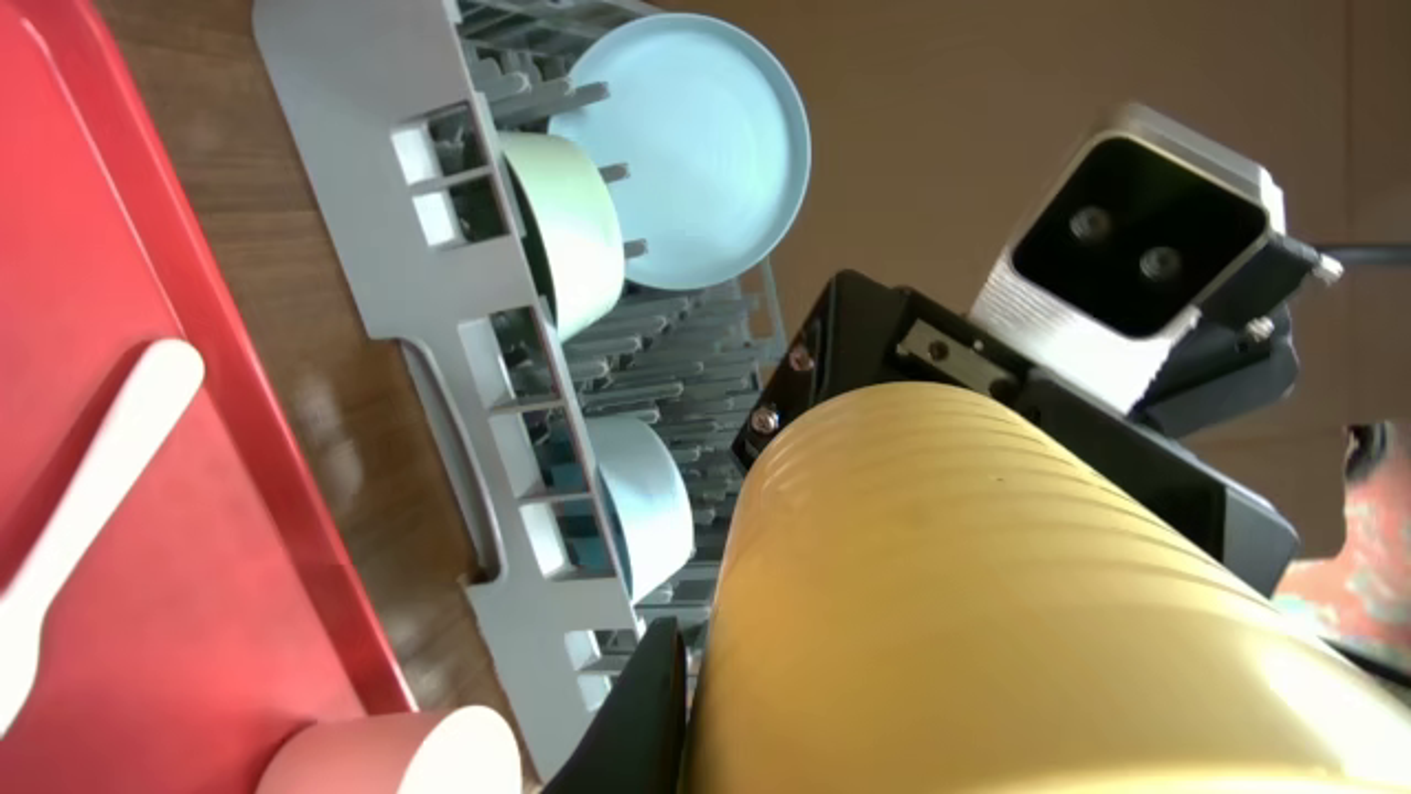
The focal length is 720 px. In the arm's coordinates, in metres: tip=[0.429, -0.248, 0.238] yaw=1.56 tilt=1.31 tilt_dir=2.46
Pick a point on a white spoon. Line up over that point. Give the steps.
White spoon: at (164, 382)
Spot straight below the gripper: left of the picture
Gap right in the picture ≈ 0.049 m
Gap up in the picture ≈ 0.099 m
Picture right, in the arm's axes = (cos(yaw), sin(yaw)) = (cos(1.56), sin(1.56)) = (0.011, 1.000)
Picture up, in the arm's axes = (-sin(yaw), cos(yaw)) = (-1.000, 0.011)
Move = gap right · picture right + gap up · picture up = 0.049 · (0.011, 1.000) + 0.099 · (-1.000, 0.011) = (-0.098, 0.050) m
Target = tip + move = (0.429, -0.248) + (-0.098, 0.050) = (0.331, -0.198) m
Length of the move = √((-0.098)² + 0.050²) = 0.110 m
Lined up to begin with (within 0.02 m)? 0.110 ≥ 0.02, so no
